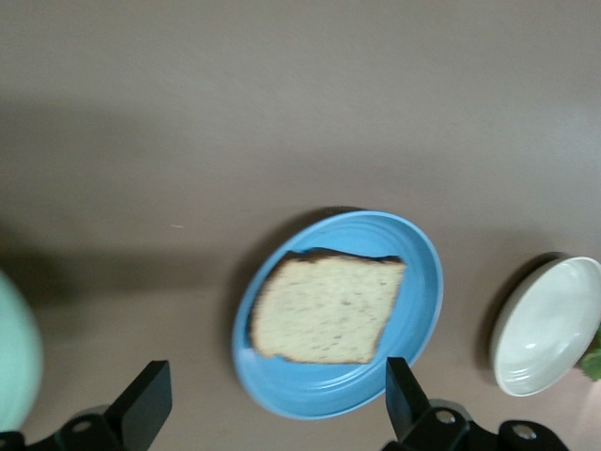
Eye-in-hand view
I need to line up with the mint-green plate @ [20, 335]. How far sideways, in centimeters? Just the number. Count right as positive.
-16.1

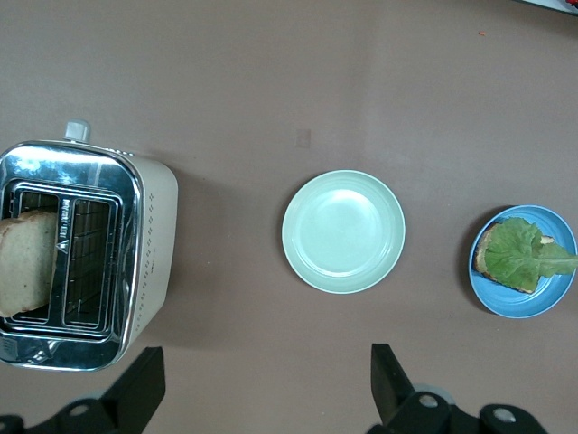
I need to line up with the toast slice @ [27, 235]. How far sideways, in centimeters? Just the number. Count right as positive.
-25.7

